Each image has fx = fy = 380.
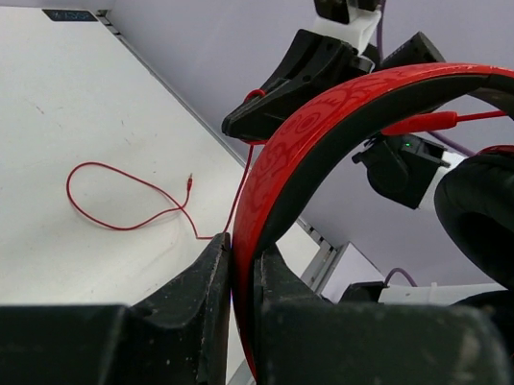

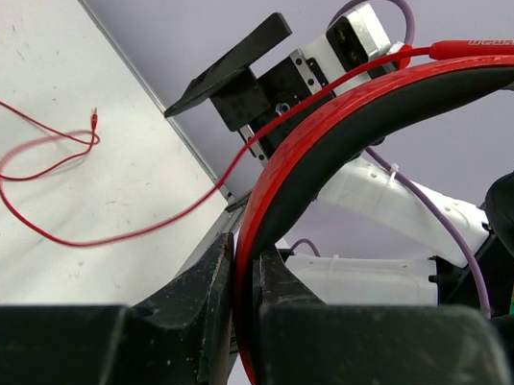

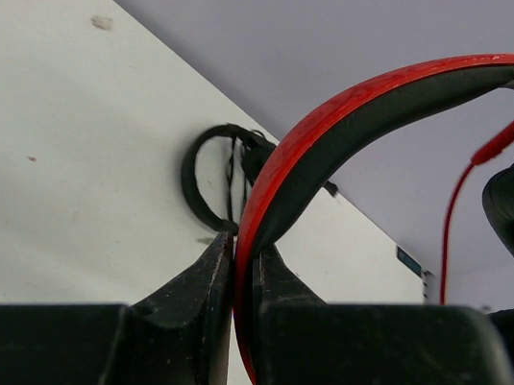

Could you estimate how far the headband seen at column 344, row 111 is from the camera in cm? ~10.8 cm
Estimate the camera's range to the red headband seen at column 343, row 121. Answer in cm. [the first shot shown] ~11.1 cm
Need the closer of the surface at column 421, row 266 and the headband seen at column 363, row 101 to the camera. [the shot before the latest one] the headband seen at column 363, row 101
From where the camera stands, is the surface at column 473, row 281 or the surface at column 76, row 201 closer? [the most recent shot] the surface at column 76, row 201
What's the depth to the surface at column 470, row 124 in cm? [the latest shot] ~57.1 cm
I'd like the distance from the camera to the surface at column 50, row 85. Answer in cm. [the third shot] ~44.8 cm
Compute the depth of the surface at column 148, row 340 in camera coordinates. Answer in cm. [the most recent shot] ~4.4 cm
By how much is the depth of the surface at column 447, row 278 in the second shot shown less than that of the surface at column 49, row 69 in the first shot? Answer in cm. 21.1 cm
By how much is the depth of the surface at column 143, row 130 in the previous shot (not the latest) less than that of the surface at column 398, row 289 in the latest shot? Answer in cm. 14.9 cm
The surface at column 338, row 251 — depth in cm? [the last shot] ~70.1 cm
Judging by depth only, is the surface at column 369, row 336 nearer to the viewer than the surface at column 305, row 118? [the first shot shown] yes
